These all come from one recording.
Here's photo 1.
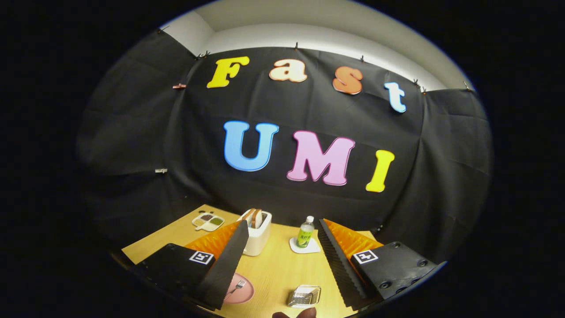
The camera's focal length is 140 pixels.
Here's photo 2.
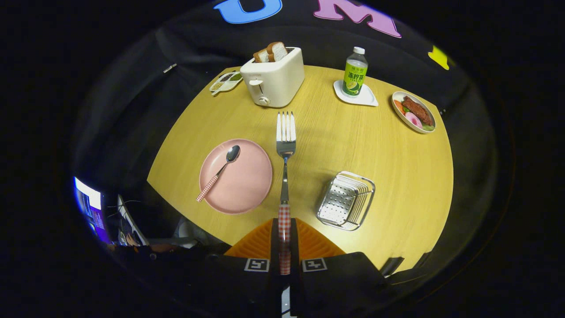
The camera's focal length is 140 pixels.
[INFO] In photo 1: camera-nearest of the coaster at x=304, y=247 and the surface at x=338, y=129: The coaster at x=304, y=247
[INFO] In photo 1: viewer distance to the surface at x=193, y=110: 76.5cm
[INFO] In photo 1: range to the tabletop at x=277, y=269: 41.3cm
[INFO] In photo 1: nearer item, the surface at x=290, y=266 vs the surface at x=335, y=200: The surface at x=290, y=266
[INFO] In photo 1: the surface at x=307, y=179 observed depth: 76.5cm
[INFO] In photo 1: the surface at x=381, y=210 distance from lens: 76.1cm
